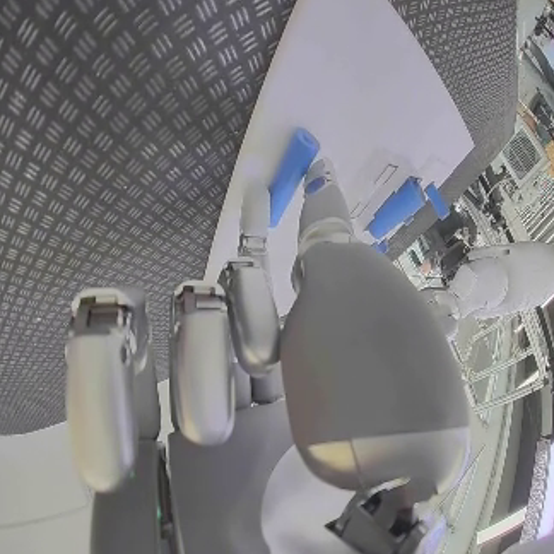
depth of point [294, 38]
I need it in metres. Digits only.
0.072
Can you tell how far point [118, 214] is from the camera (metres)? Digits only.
0.098
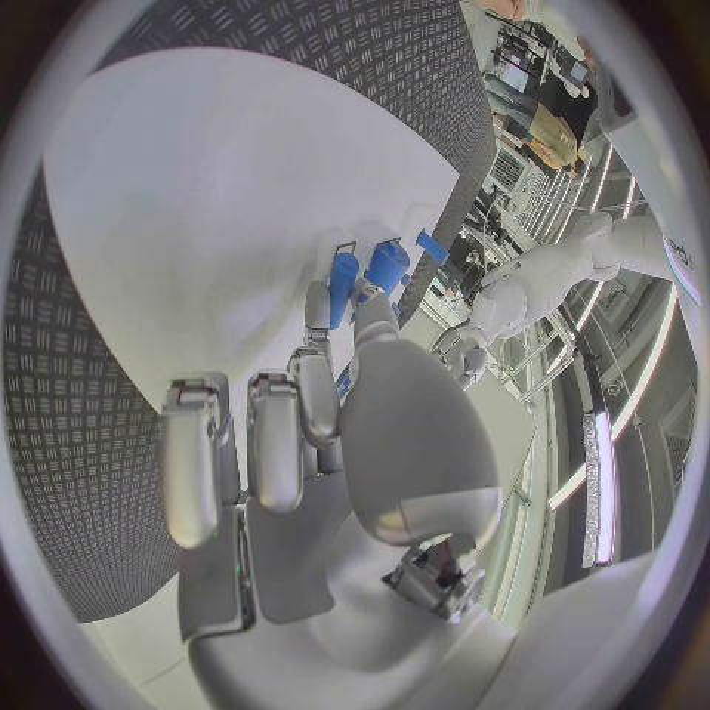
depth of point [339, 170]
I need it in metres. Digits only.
0.088
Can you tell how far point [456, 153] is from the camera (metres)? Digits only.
0.182
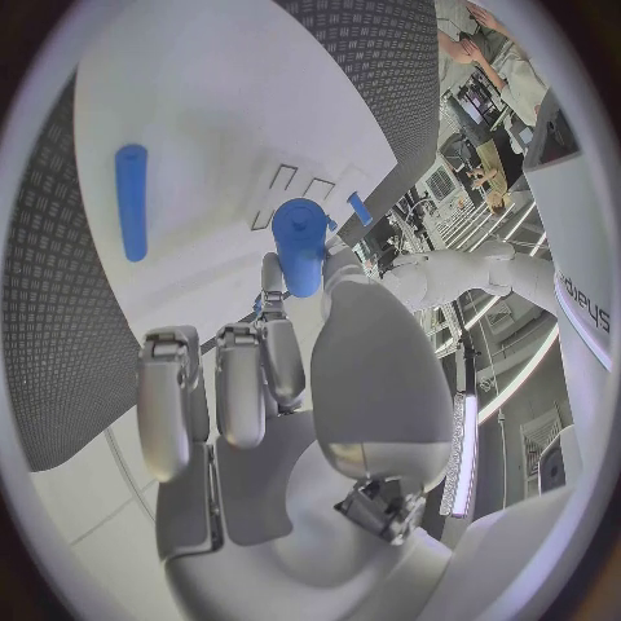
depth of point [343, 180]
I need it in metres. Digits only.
0.192
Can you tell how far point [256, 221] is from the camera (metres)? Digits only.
0.138
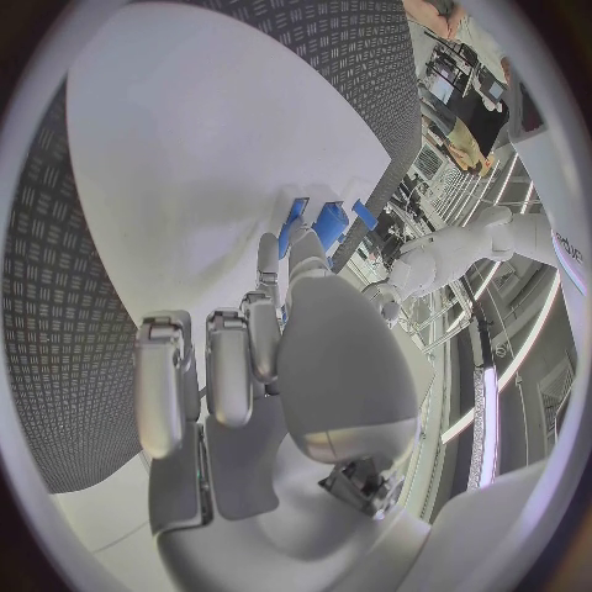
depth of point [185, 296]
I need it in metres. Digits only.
0.104
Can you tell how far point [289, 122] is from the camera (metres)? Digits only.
0.075
